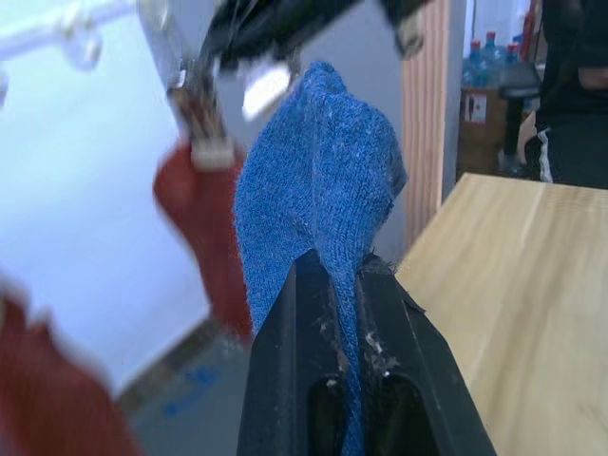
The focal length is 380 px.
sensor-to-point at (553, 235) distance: 38.0 centimeters
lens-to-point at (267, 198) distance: 11.5 centimeters
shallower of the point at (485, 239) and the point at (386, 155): The point at (386, 155)
